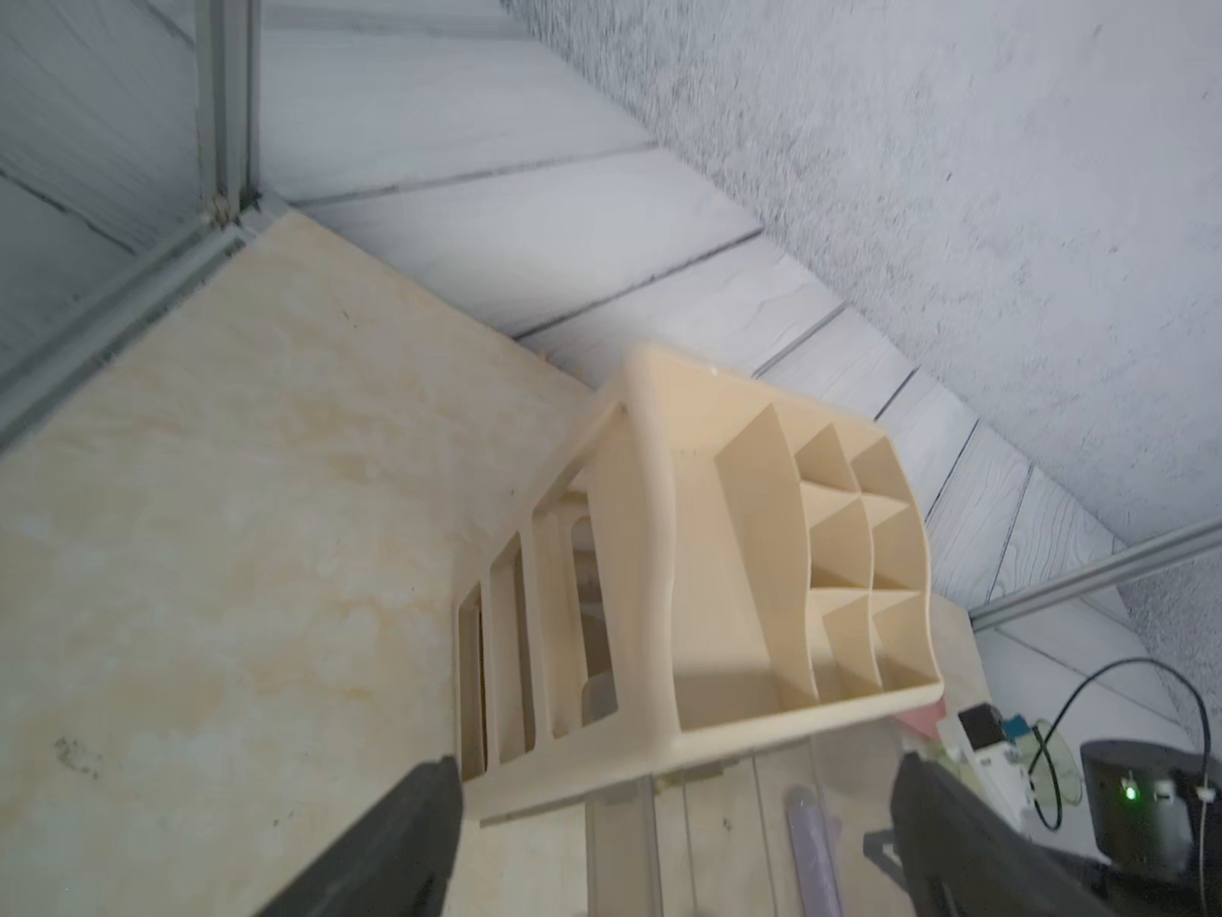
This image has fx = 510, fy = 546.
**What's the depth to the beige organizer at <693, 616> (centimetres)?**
Around 24.5 cm

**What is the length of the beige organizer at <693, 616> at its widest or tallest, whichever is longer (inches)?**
Around 13.3 in

